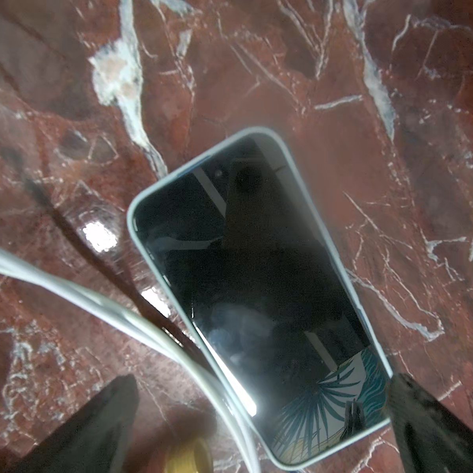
You're trying to reach the phone @ (x=228, y=230). Move left or right? I'd say left.
Looking at the wrist camera feed, what's the up/down separation between the phone @ (x=228, y=230) and the gripper's pointing line in meters? Roughly 0.034 m up.
How far must I push the gripper forward so the fingertips line up with the phone @ (x=228, y=230) in meters? 0.049 m along the approach axis.
